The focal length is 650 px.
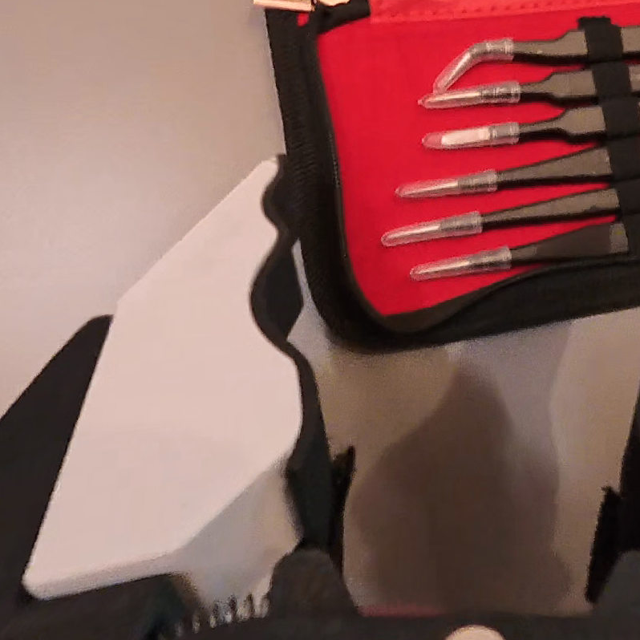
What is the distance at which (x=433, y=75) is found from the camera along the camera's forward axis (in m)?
0.165

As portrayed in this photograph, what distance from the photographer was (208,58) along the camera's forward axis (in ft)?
0.578

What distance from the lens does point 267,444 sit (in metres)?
0.077

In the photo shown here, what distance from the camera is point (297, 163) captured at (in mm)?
167

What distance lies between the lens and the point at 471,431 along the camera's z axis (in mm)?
169
